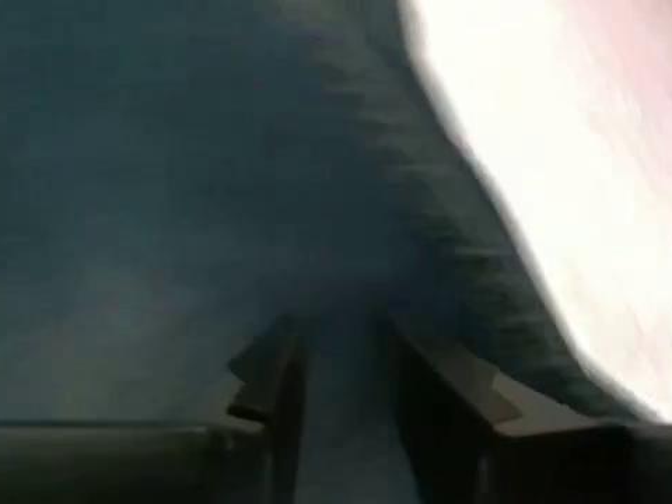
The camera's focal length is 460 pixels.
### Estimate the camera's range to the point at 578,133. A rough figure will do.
20 cm.

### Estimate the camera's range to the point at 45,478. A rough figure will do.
3 cm.

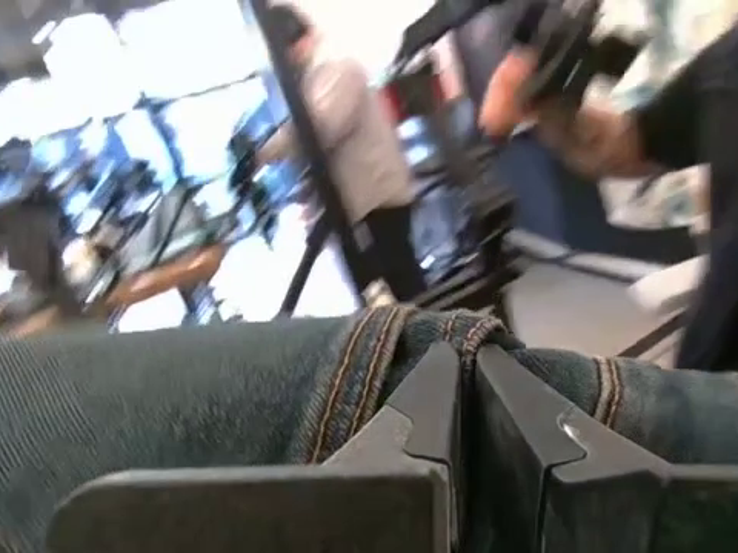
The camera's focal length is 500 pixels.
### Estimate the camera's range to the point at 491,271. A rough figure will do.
93 cm.

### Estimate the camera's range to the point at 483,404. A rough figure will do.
9 cm.

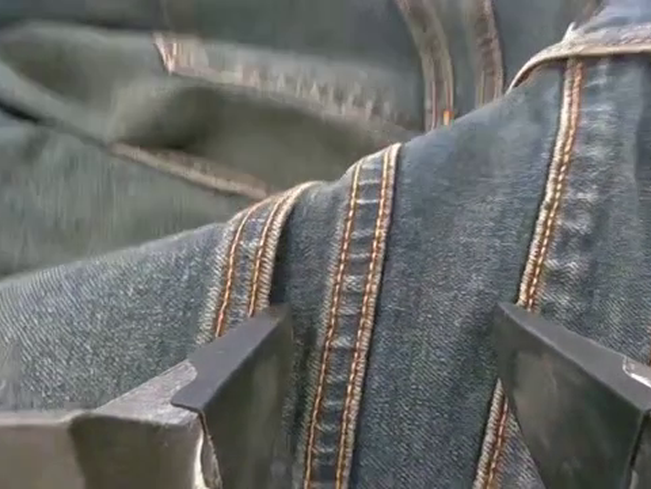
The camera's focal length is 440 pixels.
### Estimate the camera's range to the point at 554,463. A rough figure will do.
8 cm.

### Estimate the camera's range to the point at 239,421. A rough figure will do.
7 cm.

